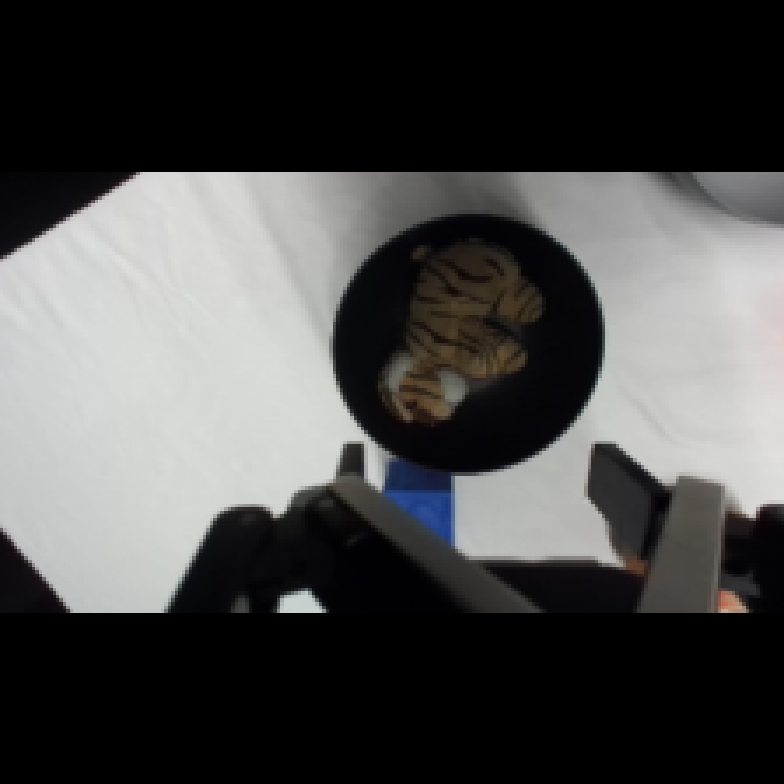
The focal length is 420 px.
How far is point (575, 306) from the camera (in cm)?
27.3
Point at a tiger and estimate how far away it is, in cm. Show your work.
Position in the image: (467, 299)
Opposite edges: (442, 421), (489, 245)
Apparent size = √((489 - 442)² + (421 - 245)²) = 182 px
Real size ≈ 12.3 cm
Distance from the camera = focal length · real size / apparent size = 420 · 12.3 / 182 = 28.4 cm
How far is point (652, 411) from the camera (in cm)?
33.7
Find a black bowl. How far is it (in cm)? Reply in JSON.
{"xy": [509, 421], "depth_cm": 32.5}
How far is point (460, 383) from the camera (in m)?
0.299
